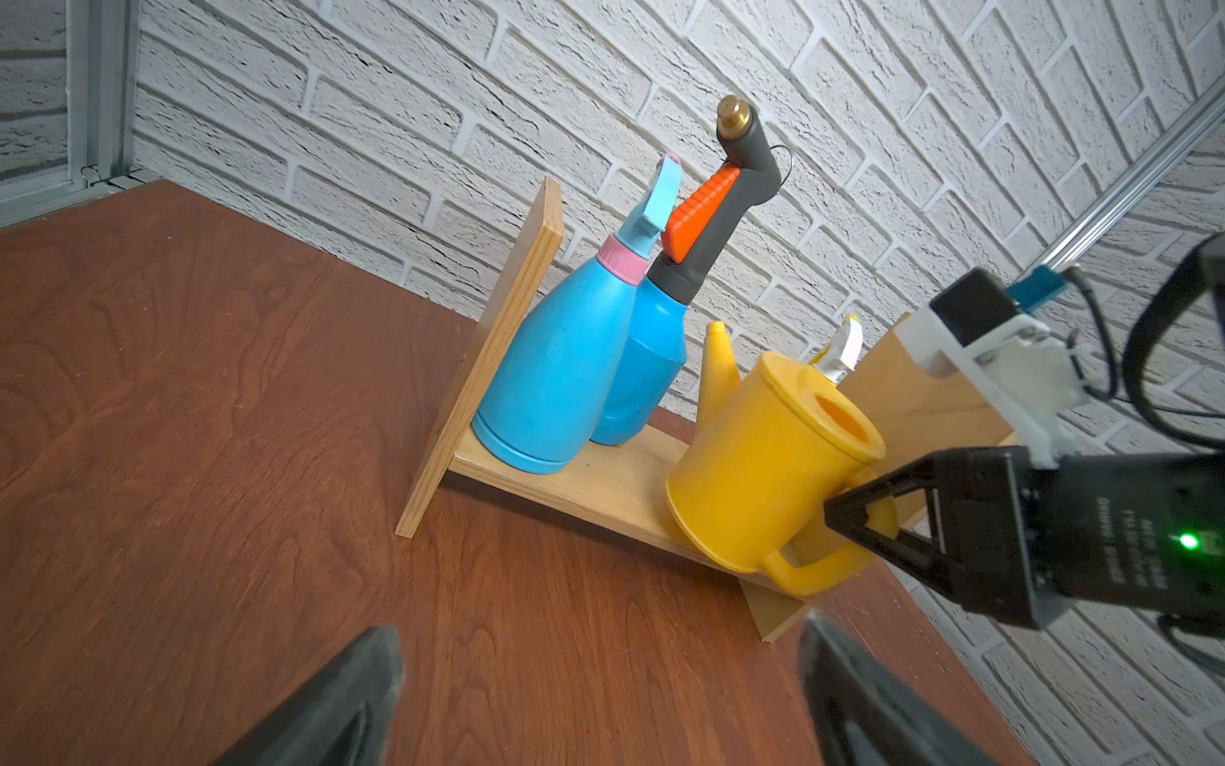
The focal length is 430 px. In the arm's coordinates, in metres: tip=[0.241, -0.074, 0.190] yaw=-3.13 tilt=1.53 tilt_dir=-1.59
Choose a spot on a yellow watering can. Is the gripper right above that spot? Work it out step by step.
Yellow watering can: at (761, 463)
Spot straight below the gripper: below the image
Gap right in the image ≈ 0.133 m
Gap up in the image ≈ 0.165 m
Image right, in the arm's axes = (cos(yaw), sin(yaw)) = (cos(-3.13), sin(-3.13)) = (-1.000, -0.012)
Image up, in the arm's axes = (-sin(yaw), cos(yaw)) = (0.012, -1.000)
Move = gap right · image right + gap up · image up = 0.133 · (-1.000, -0.012) + 0.165 · (0.012, -1.000) = (-0.131, -0.167) m
Target = tip + move = (0.241, -0.074) + (-0.131, -0.167) = (0.110, -0.241) m
Distance to move = √((-0.131)² + (-0.167)²) = 0.212 m
Lined up (within 0.02 m)? 0.212 ≥ 0.02, so no
